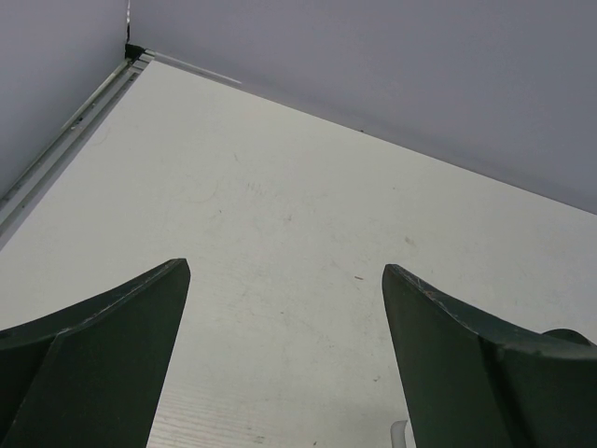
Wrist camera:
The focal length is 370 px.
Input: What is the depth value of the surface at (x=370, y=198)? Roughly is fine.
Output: Its depth is about 590mm.
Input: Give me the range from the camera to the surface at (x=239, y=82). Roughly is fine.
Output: That's 686mm.
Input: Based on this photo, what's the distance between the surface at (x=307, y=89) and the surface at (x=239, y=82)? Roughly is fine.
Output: It comes to 128mm.
